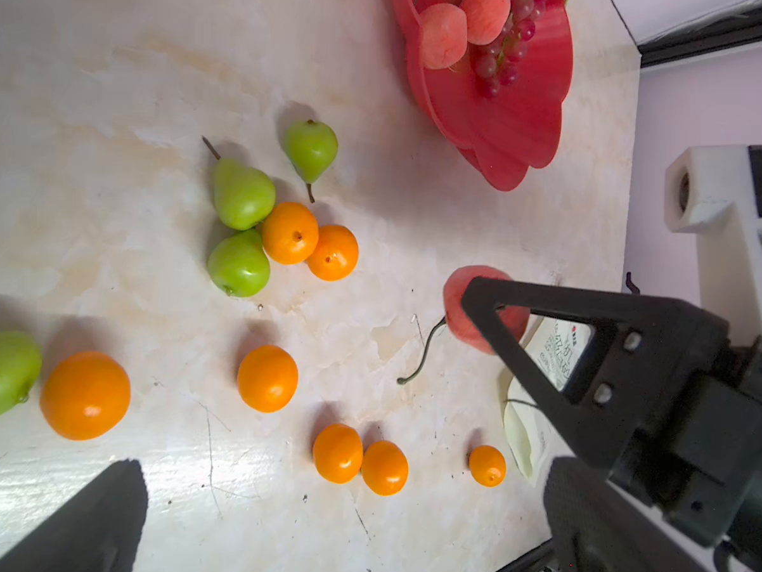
Horizontal move in the image needed to bring the orange near column 88, row 392 to the red bowl near column 502, row 130: right.
Distance to the camera of the red bowl near column 502, row 130, compared with the orange near column 88, row 392: farther.
Sliding the red bowl near column 502, row 130 over to the orange near column 88, row 392 would move it in the image in this vertical direction: down.
